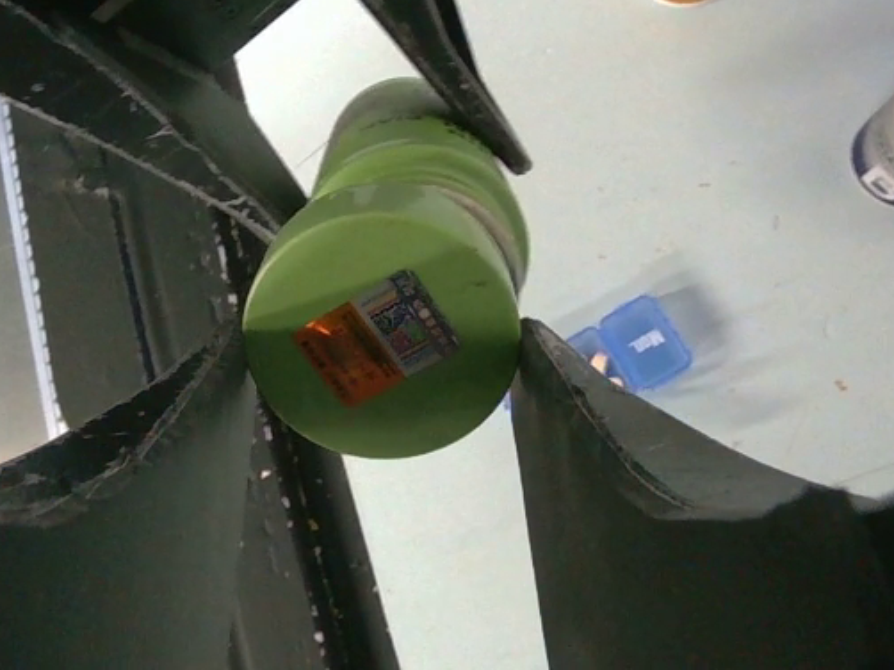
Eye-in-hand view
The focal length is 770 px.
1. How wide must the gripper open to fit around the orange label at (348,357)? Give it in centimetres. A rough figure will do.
Just about 2 centimetres.
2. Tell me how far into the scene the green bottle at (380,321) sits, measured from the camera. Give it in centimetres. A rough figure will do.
About 13 centimetres from the camera.
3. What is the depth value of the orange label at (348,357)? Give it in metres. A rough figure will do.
It's 0.14 metres away.
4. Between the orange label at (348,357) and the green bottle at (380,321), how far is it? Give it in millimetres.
approx 9 millimetres
